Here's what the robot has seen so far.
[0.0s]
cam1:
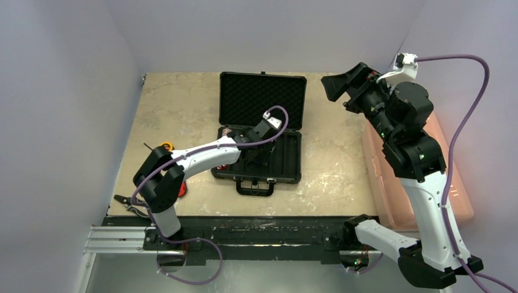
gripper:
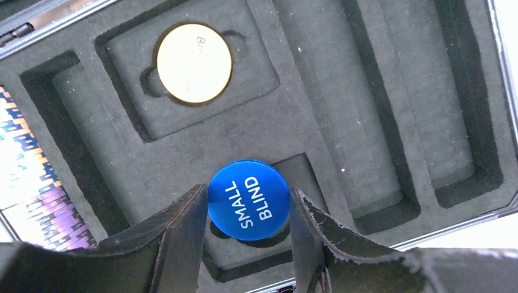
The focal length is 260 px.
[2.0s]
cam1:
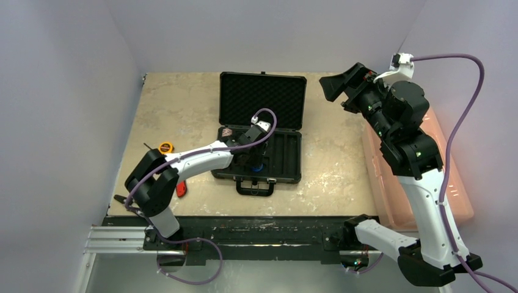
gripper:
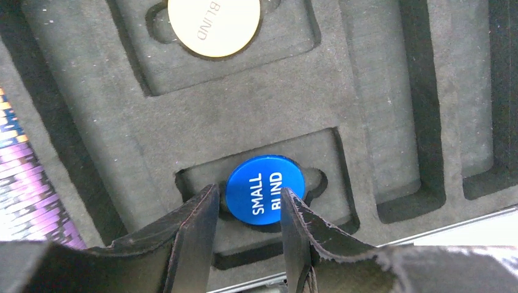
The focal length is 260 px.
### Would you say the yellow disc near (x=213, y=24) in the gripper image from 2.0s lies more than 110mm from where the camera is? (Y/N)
Y

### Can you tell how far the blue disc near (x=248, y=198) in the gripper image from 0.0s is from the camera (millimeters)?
139mm

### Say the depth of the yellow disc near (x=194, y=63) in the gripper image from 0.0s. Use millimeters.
167mm

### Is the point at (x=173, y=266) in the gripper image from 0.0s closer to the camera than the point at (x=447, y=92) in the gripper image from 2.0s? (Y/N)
Y

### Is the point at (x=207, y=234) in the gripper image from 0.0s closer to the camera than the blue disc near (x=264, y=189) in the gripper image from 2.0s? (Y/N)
N

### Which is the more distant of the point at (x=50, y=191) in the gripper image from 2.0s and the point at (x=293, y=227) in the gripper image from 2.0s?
The point at (x=50, y=191) in the gripper image from 2.0s

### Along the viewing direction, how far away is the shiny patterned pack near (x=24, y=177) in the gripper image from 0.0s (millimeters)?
158mm

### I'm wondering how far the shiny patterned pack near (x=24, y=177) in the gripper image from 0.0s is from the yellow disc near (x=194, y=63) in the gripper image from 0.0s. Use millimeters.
124mm

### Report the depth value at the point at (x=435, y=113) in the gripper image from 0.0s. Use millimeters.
172mm

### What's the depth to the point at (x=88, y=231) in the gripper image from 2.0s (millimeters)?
147mm

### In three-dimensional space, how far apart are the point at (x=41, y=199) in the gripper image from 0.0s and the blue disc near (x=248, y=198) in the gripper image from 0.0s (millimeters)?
133mm

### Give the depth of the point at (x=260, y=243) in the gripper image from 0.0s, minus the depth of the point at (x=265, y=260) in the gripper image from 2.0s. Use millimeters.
30mm

